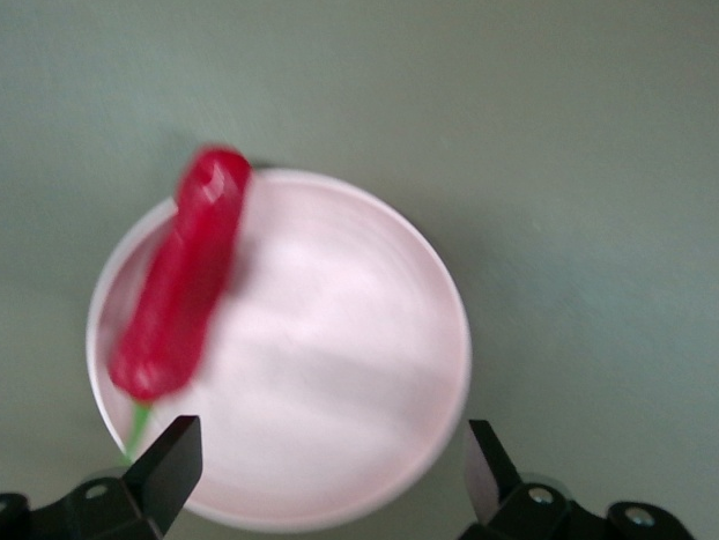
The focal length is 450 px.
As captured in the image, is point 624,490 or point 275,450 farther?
point 624,490

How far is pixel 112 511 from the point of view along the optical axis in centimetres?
9.5

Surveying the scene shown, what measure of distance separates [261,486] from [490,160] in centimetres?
22.8

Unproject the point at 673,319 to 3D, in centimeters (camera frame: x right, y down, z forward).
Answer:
(19.4, 3.1, 27.2)

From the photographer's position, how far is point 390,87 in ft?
0.777

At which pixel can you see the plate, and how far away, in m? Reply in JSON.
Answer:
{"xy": [335, 363], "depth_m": 0.257}

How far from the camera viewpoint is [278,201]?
229 mm

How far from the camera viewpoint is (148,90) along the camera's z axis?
0.753ft

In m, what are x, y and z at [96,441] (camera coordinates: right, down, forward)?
(-0.155, 0.101, 0.262)

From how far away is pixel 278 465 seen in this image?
0.860ft

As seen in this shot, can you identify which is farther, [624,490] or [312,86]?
[624,490]

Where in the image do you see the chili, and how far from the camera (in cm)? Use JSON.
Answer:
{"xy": [185, 288], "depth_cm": 20.4}

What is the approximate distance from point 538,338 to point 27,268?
0.958 ft

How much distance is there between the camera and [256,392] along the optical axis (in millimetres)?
257

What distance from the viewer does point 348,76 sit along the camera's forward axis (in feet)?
0.770

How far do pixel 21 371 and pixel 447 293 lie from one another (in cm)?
24.2

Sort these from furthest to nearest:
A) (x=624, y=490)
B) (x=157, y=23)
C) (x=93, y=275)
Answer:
(x=624, y=490), (x=93, y=275), (x=157, y=23)

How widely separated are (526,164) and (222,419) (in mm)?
225

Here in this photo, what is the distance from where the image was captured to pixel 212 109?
0.765ft
